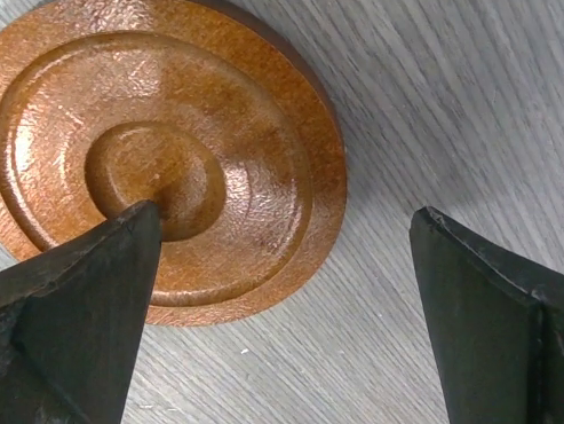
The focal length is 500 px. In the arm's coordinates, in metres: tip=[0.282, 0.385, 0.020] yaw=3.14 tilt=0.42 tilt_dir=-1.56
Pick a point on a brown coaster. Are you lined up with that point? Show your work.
Brown coaster: at (140, 96)
Where the gripper would land: (283, 215)
Offset right in the image ≈ -0.037 m
Offset up in the image ≈ 0.039 m
Image right, in the arm's axes = (cos(yaw), sin(yaw)) = (cos(3.14), sin(3.14)) = (-1.000, 0.002)
Image up, in the arm's axes = (-sin(yaw), cos(yaw)) = (-0.002, -1.000)
Move = offset right · image right + offset up · image up = -0.037 · (-1.000, 0.002) + 0.039 · (-0.002, -1.000) = (0.037, -0.039) m
Goal = tip + move = (0.282, 0.385) + (0.037, -0.039) = (0.319, 0.346) m
Length of the move = √(0.037² + (-0.039)²) = 0.054 m
Lined up (within 0.02 m)? 0.054 ≥ 0.02, so no
